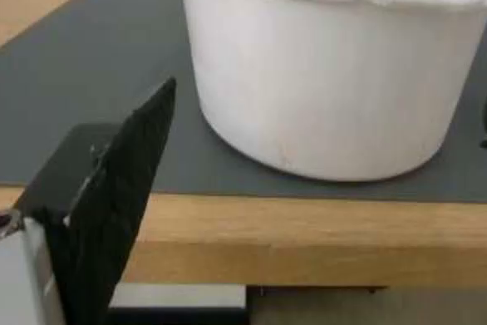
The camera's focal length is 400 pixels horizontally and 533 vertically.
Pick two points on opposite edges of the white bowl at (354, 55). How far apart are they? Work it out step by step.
Physical span ≈ 17.1 cm
Edges: (189, 39), (469, 67)
Apparent span = √((469 − 189)² + (67 − 39)²) = 281 px
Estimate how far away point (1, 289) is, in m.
0.064
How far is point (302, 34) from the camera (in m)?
0.200
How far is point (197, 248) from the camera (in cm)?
20.7
